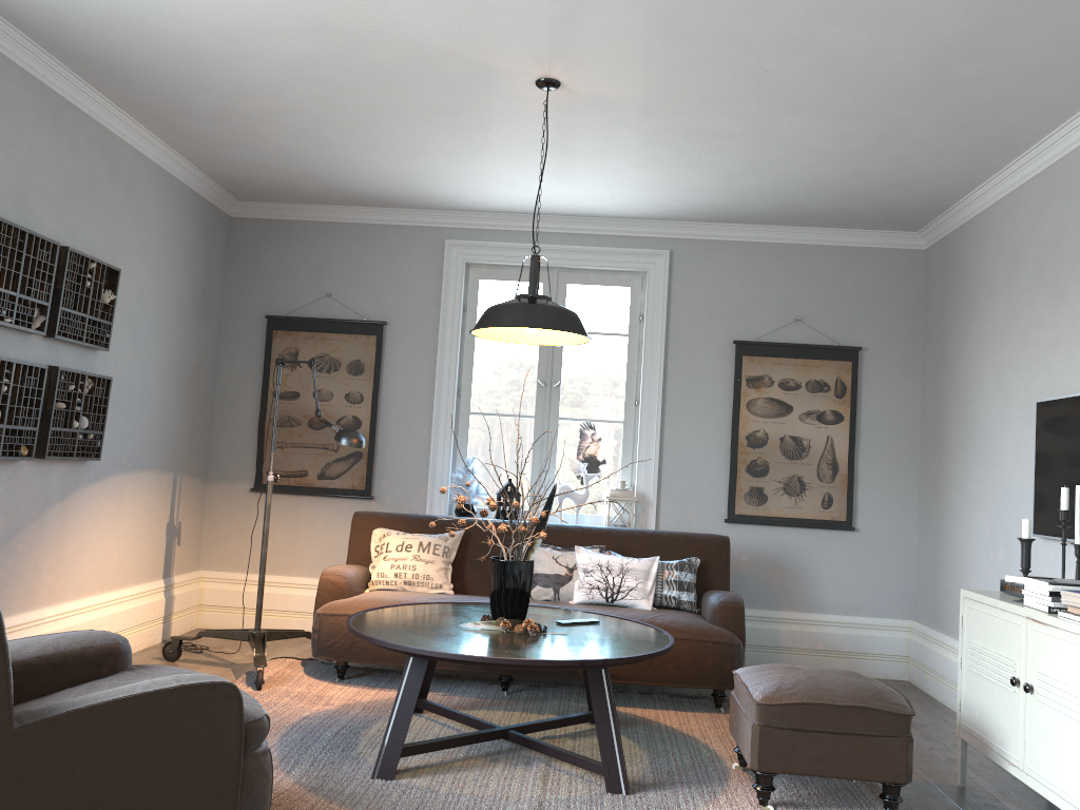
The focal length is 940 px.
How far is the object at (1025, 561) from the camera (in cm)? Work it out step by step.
Endpoints: (1023, 518), (1022, 595)
Real span: about 27.9 cm
Span in pixels = sqrt((1023 - 1022)^2 + (595 - 518)^2) = 77 px
Depth = focal length * real span / span in pixels = 940 * 27.9 / 77 = 340.6 cm
